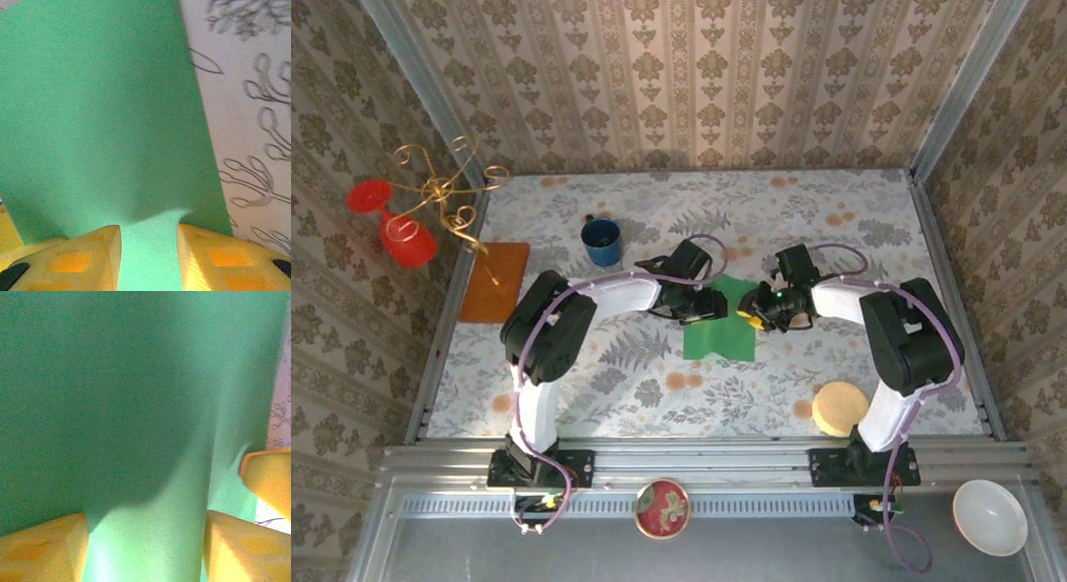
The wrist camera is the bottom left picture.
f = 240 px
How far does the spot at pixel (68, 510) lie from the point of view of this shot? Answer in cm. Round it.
9 cm.

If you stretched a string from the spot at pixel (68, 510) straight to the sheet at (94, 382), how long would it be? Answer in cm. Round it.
5 cm.

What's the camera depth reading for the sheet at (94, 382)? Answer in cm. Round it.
8 cm.

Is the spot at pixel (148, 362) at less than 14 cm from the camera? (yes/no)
Yes.

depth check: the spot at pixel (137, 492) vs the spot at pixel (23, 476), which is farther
The spot at pixel (137, 492).

